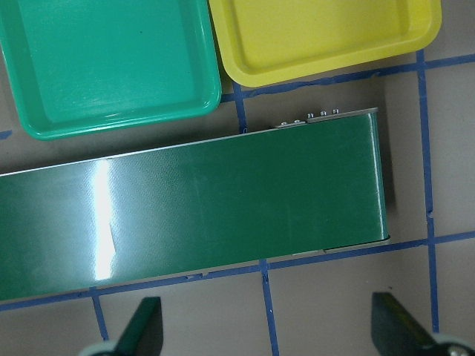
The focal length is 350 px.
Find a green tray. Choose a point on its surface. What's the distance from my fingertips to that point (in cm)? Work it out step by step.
Where the fingertips would meet: at (264, 302), depth ≈ 16.0 cm
Green tray: at (94, 66), depth ≈ 43.5 cm
Forward = object depth − fingertip depth = 43.5 − 16.0 = 27.5 cm
Right of the fingertips ≈ -19.4 cm
Down from the fingertips ≈ -19.9 cm
Distance = √(forward² + right² + down²) = √(27.5² + (-19.4)² + (-19.9)²) = 39.1 cm
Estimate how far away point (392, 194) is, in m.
0.469
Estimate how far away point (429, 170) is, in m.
0.464
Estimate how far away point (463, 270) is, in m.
0.491
